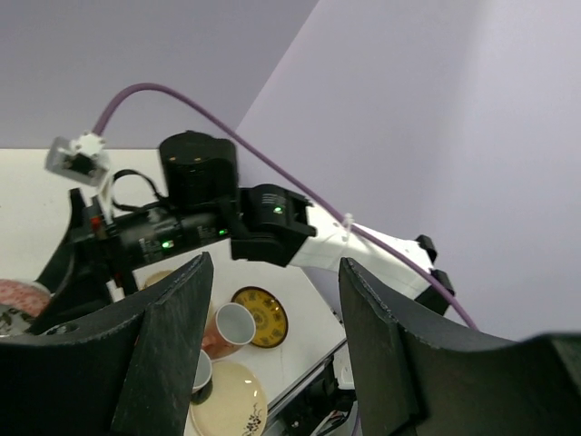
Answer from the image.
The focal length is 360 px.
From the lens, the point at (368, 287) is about 4.2in away.
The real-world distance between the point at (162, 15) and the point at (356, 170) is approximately 21.9in.
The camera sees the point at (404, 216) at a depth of 34.3in.
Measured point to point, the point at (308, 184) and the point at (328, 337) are 16.5in apart.
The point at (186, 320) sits 4.5in from the camera.
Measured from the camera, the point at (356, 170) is 36.5in away.
